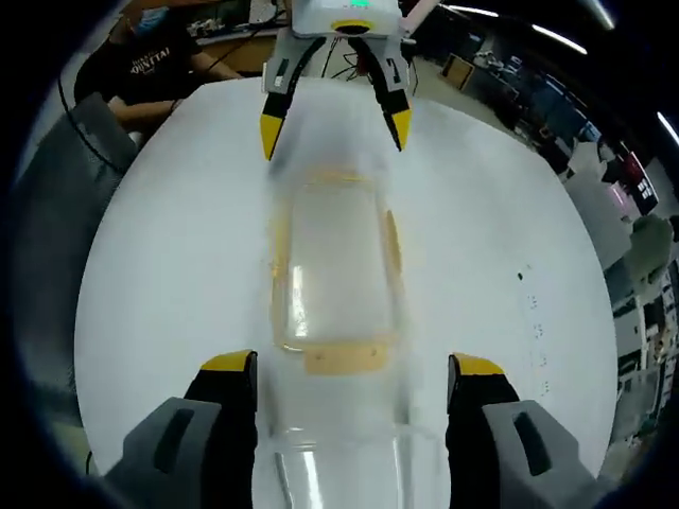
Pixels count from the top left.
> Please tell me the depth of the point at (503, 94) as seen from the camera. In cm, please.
272.9
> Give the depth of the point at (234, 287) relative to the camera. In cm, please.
17.2
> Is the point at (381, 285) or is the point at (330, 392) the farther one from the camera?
point at (381, 285)
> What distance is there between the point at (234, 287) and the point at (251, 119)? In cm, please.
27.3
